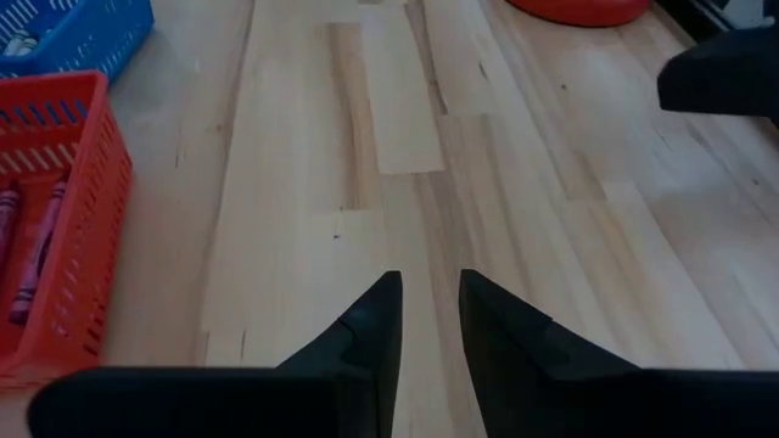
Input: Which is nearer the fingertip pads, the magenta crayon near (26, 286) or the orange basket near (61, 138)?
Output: The magenta crayon.
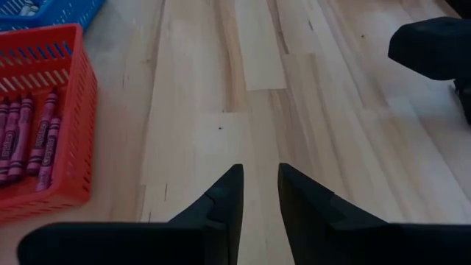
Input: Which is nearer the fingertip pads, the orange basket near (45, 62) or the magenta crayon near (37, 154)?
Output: The magenta crayon.
